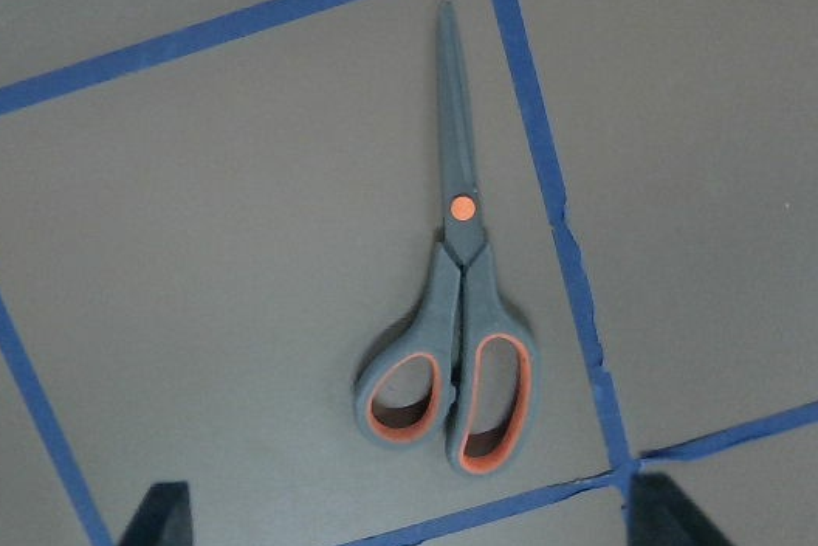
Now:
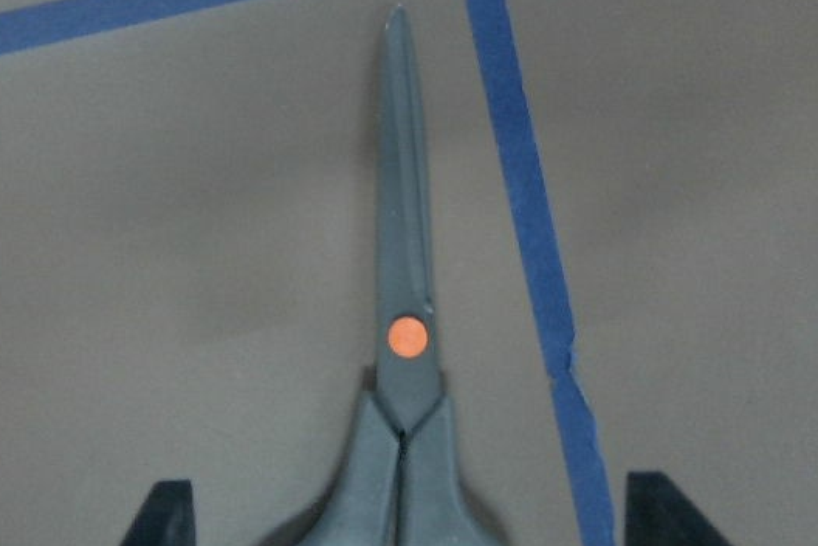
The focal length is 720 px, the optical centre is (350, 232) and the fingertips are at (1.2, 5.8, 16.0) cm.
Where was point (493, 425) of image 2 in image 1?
[517, 257]
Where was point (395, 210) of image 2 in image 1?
[451, 130]
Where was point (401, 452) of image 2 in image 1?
[462, 277]
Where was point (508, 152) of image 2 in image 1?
[520, 87]
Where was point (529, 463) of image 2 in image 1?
[540, 278]
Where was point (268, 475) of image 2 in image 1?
[381, 297]
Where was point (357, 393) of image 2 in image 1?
[432, 244]
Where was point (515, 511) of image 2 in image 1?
[532, 306]
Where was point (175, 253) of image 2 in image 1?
[310, 167]
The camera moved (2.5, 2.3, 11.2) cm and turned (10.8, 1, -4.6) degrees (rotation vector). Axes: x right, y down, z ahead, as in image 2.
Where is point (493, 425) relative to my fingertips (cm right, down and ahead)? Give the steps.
Match in image 1: (517, 257)
Lens distortion: small
With the camera's turn undone = (517, 257) rotated by (-10.8, -1, 4.6) degrees = (500, 408)
Parallax in y = 408 - 425 = -17 px
Pixels from centre = 408 - 232 = 176 px
Depth = (focal length * move down - pixels from centre * move ahead) / parallax = (720 * 2.3 - 176 * 11.2) / (-17) = (1656 - 1971.2) / (-17) = -315.2 / (-17) = 18.5 cm
Right of the camera = (x - centre x) * depth / focal length = (493 - 350) * 18.5 / 720 = 3.7 cm
Down from the camera = (y - centre y) * depth / focal length = (425 - 232) * 18.5 / 720 = 5.0 cm
From the fingertips = (right, down, depth) - fingertips = (3.7, 5.0, 18.5) - (1.2, 5.8, 16.0) = (2.5, -0.8, 2.5) cm
Between the fingers? no
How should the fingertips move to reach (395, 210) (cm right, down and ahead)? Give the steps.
Match in image 1: (451, 130)
Lens distortion: small
With the camera's turn undone = (451, 130) rotated by (-10.8, -1, 4.6) degrees = (440, 274)
Parallax in y = 274 - 210 = 64 px
Pixels from centre = 274 - 232 = 42 px
Depth = (focal length * move down - pixels from centre * move ahead) / parallax = (720 * 2.3 - 42 * 11.2) / 64 = (1656 - 470.4) / 64 = 1185.6 / 64 = 18.5 cm
Right of the camera = (x - centre x) * depth / focal length = (395 - 350) * 18.5 / 720 = 1.2 cm
Down from the camera = (y - centre y) * depth / focal length = (210 - 232) * 18.5 / 720 = -0.6 cm
From the fingertips = (right, down, depth) - fingertips = (1.2, -0.6, 18.5) - (1.2, 5.8, 16.0) = (0.0, -6.4, 2.5) cm
Between the fingers? no
